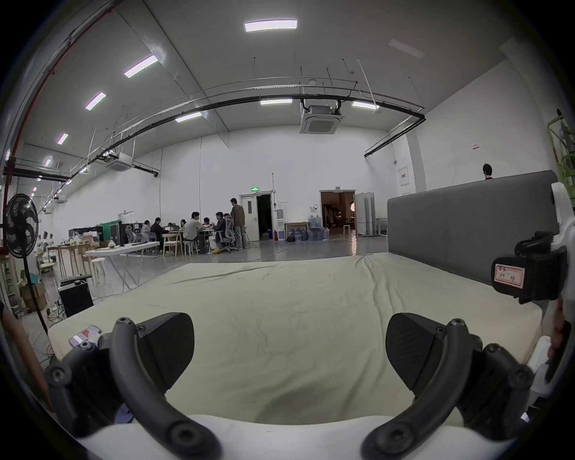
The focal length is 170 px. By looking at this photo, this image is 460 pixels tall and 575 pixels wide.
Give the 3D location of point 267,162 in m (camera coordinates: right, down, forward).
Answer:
(-0.879, -2.988, 7.098)

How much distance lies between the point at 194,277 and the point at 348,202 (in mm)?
7826

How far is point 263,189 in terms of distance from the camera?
7.159 m

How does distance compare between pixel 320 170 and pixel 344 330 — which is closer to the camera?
pixel 344 330

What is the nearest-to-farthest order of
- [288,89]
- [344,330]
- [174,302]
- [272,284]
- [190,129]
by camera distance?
1. [344,330]
2. [174,302]
3. [272,284]
4. [288,89]
5. [190,129]

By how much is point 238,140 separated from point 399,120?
7581mm

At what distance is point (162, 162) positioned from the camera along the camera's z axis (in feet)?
22.682

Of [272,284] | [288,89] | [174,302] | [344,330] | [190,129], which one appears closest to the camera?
[344,330]

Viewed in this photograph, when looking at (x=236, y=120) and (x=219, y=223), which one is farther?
(x=236, y=120)

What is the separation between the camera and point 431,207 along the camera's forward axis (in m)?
0.842

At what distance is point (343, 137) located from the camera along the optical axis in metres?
7.036

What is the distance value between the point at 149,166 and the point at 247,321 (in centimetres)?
941.2

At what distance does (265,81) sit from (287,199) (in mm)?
4712

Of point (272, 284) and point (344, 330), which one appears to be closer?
point (344, 330)

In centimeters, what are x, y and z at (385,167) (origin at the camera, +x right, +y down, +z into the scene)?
(479.8, -309.0, 710.9)

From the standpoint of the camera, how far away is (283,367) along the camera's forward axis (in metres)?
0.332

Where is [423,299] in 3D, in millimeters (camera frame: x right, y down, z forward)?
(565, 286, 523)

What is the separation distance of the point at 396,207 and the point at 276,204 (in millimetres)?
6127

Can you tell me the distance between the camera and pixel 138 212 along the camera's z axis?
6.928 metres

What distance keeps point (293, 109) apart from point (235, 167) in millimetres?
3550

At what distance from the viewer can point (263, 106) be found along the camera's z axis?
5.439m

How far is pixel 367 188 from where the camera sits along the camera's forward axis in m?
7.197

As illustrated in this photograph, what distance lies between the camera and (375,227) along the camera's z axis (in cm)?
630.6
